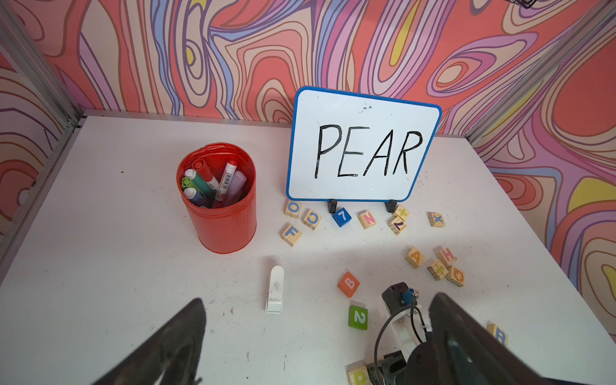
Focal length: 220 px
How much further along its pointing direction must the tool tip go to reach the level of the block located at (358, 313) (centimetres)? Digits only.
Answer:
17.8
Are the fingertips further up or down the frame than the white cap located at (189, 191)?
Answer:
down
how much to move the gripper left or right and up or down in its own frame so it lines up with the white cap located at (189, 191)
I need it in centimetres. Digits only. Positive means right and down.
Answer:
(-15.8, 4.3)
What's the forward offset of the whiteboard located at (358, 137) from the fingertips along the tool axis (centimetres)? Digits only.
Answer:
35.7
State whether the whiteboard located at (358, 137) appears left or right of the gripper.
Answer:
right
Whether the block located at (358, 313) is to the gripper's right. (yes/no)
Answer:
yes
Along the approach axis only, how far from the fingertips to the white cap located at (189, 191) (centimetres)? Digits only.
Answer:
19.1
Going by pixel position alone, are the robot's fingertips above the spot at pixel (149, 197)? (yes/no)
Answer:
no
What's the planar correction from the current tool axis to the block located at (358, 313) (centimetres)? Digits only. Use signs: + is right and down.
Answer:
(8.5, 25.8)
